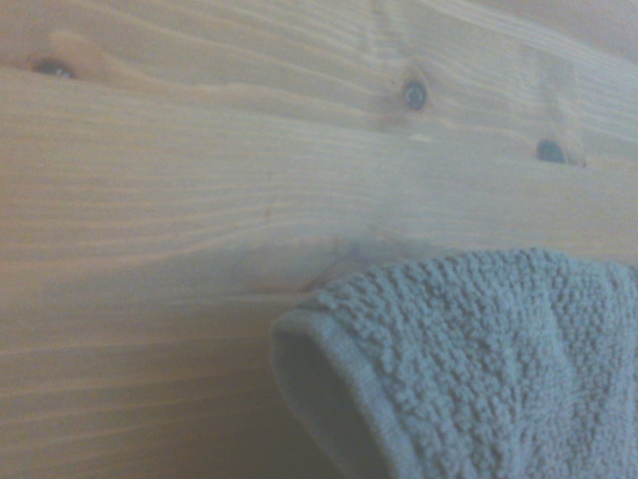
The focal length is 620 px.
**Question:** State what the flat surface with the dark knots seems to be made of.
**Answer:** It seems to be made of light, knotty wood such as pine.

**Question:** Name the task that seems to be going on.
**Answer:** possibly handling or folding a towel

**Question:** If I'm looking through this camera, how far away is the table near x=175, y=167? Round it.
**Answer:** about 14 cm

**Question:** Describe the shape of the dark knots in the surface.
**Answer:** roughly round or oval

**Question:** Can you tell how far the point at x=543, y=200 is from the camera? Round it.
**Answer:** about 24 cm

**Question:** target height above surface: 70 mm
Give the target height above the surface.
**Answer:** 70 mm

